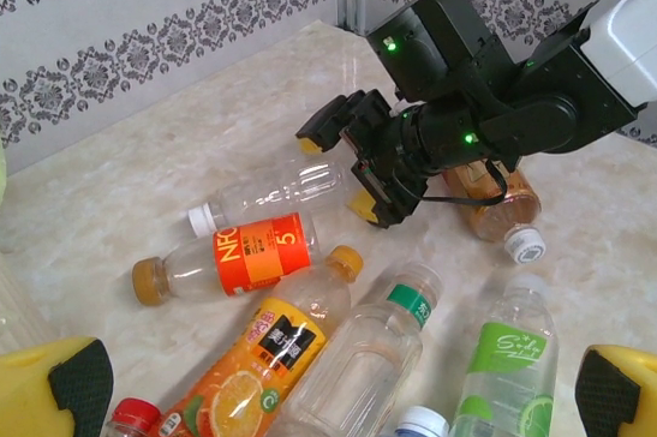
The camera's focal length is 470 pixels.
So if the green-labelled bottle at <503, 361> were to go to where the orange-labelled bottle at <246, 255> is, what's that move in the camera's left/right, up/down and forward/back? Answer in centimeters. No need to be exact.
19 cm to the left, 6 cm up, 7 cm forward.
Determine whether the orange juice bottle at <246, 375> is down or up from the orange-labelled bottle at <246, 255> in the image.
Down.
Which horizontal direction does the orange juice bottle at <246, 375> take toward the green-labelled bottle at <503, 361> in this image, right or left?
Right.
